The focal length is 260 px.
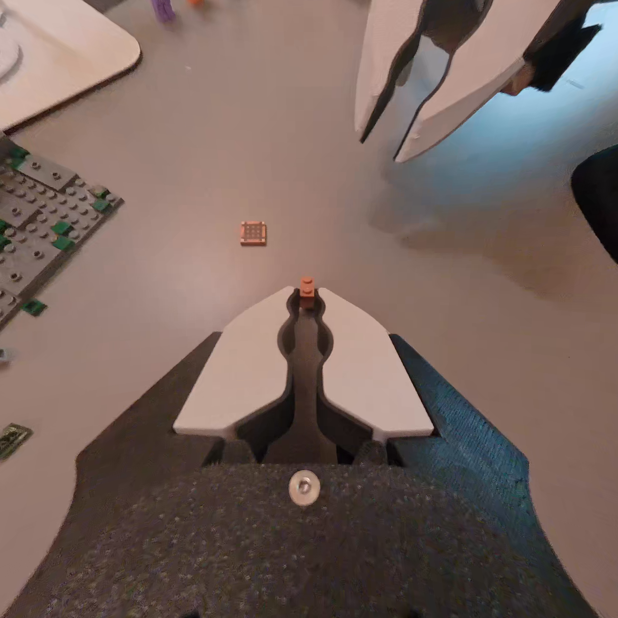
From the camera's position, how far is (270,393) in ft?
0.235

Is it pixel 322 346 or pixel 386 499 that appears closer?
pixel 386 499

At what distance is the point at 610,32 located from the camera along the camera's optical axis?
0.281m

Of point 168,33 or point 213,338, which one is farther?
point 168,33

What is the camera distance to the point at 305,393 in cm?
14.1

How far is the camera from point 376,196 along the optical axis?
188 millimetres

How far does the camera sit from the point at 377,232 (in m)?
0.178

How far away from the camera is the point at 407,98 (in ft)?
0.739

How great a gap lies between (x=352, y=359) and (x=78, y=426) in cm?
14.2

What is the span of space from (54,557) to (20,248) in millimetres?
186

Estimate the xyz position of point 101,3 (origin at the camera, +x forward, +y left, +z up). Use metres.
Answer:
(0.240, 0.192, 0.284)

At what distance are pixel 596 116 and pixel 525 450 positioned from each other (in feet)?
0.990

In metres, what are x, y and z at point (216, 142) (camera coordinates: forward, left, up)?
(0.195, 0.069, 0.125)

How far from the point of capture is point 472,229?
0.184 m

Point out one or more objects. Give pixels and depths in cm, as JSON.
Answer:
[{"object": "grey table", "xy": [435, 301], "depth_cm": 16.4}, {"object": "small brown brick", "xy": [307, 291], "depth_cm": 14.2}, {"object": "brown grille tile", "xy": [253, 233], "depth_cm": 16.9}]

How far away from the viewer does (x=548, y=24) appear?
3.88 inches

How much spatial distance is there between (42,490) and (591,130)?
454 mm

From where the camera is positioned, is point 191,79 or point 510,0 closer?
point 510,0
